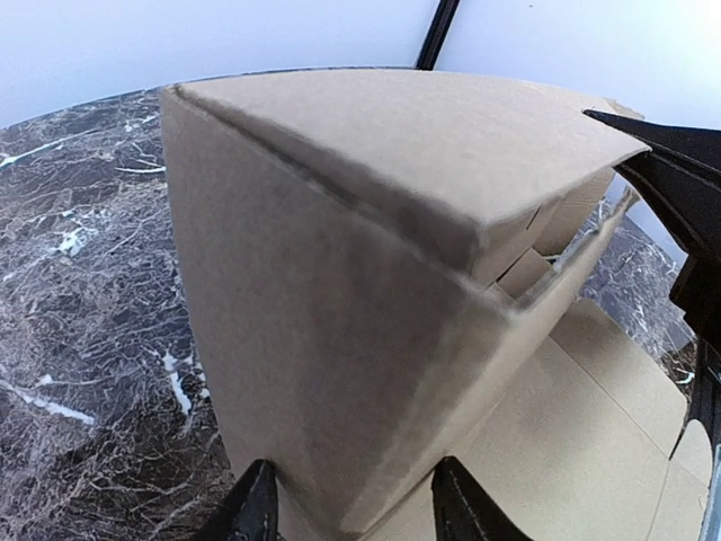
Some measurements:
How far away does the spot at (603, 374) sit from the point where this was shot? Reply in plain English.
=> The distance between the lens and the spot at (603, 374) is 27.8 cm.
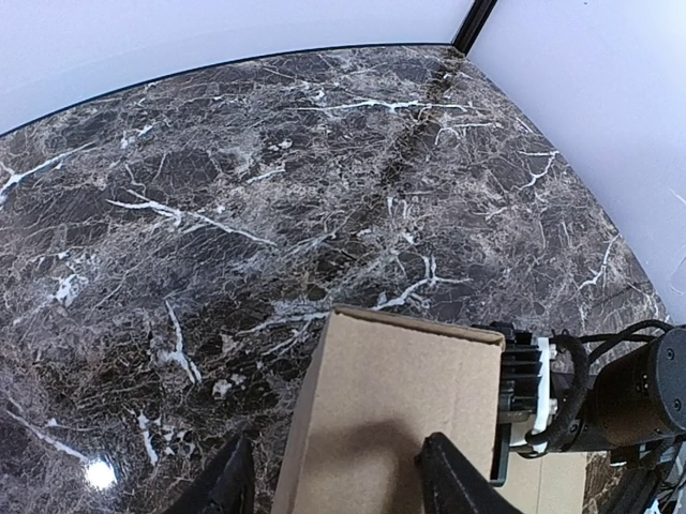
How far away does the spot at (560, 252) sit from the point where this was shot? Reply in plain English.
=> The distance between the lens and the spot at (560, 252) is 41.1 cm.
